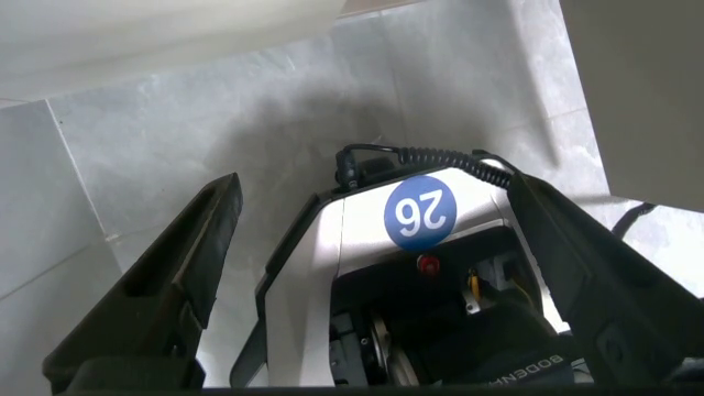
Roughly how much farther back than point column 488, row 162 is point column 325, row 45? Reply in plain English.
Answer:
Depth difference is 169 mm.
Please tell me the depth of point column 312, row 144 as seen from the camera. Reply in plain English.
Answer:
Around 666 mm.
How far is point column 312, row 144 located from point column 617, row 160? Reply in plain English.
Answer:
About 542 mm, straight-line.
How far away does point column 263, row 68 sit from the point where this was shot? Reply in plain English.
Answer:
It's about 625 mm away.
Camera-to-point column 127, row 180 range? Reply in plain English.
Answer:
It's about 621 mm away.
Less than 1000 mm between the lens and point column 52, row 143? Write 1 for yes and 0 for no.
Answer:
1
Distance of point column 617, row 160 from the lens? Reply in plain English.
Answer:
625 mm, roughly.
